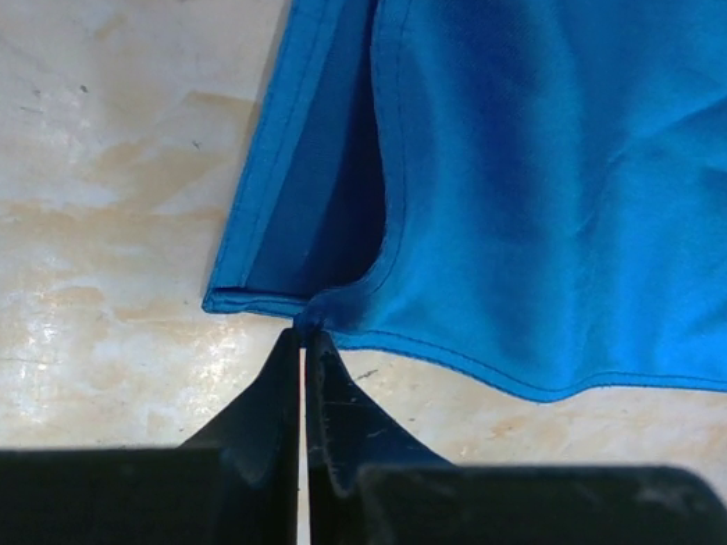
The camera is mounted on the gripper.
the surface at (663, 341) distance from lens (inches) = 8.3
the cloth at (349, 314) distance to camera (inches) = 6.1
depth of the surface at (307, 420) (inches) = 3.6
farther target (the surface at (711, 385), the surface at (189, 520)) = surface at (711, 385)
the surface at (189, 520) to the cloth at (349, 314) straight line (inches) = 4.9
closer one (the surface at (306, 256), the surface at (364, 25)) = surface at (364, 25)
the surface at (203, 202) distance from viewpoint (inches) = 5.0
